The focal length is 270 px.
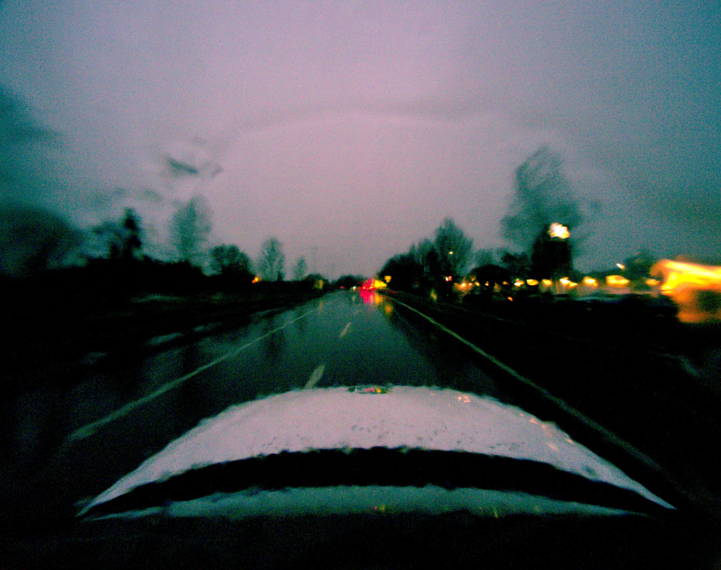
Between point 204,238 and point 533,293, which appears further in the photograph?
point 204,238

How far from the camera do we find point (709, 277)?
24.7 metres

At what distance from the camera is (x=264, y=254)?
103 feet

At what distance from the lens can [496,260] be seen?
10.9 meters

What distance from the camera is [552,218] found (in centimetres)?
1013

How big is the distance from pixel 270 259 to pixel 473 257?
2194 centimetres

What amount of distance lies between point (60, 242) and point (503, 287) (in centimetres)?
4419

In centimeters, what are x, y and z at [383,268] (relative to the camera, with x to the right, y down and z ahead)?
(325, -263, 4842)

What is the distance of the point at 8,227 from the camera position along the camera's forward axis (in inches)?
806

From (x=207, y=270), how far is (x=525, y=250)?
17104 millimetres

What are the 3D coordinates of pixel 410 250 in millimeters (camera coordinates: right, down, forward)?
(5566, -4076, 33629)

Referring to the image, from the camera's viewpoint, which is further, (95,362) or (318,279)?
(318,279)

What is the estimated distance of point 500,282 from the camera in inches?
479

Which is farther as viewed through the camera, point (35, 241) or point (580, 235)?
point (35, 241)

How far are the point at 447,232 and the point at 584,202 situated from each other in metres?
12.7

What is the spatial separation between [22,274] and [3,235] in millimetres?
3037

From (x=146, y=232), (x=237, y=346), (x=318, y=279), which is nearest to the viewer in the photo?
(x=237, y=346)

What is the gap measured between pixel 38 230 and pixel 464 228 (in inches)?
1324

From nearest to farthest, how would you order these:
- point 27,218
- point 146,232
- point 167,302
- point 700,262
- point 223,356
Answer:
point 223,356, point 27,218, point 700,262, point 146,232, point 167,302

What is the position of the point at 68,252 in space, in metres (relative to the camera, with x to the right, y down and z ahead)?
(-34.67, -3.57, 31.47)

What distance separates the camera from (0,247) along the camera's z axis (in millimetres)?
21539

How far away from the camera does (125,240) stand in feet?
106

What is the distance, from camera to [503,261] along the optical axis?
1084 cm
